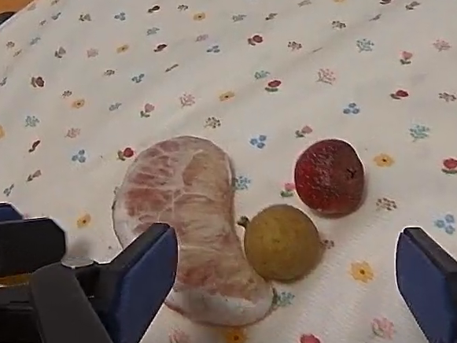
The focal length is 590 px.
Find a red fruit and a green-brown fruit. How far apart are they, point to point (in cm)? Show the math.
Red fruit: pixel (327, 171), depth ≈ 20.0 cm
Green-brown fruit: pixel (283, 245), depth ≈ 18.1 cm
Difference across the image ≈ 2.6 cm
Depth difference = 20.0 − 18.1 = 1.9 cm
Straight-line distance = √(difference across the image² + depth difference²) = √(2.6² + 1.9²) = 3.2 cm
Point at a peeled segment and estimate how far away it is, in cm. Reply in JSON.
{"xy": [178, 182], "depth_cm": 21.7}
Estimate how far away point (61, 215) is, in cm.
23.5
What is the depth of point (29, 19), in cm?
36.3
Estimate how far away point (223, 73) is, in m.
0.286
